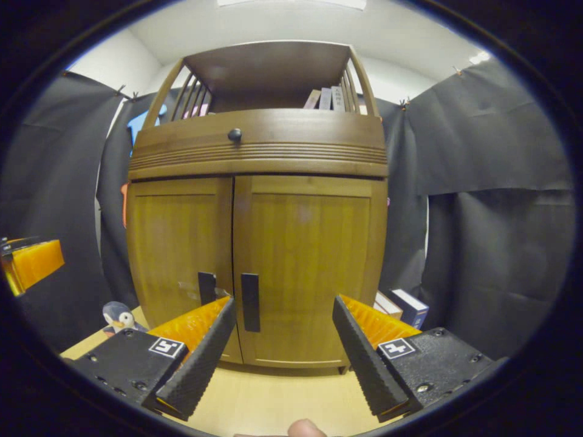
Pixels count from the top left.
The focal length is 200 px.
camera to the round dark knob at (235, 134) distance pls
about 299 mm
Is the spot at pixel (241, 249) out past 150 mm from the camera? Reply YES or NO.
YES
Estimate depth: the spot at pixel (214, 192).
about 318 mm
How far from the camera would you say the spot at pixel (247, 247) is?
about 319 mm
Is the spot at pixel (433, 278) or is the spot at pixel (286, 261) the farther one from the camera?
the spot at pixel (433, 278)
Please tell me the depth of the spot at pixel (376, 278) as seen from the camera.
about 323 mm
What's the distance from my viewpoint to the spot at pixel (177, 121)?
about 321 mm
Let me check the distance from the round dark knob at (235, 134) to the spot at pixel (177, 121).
about 171 mm
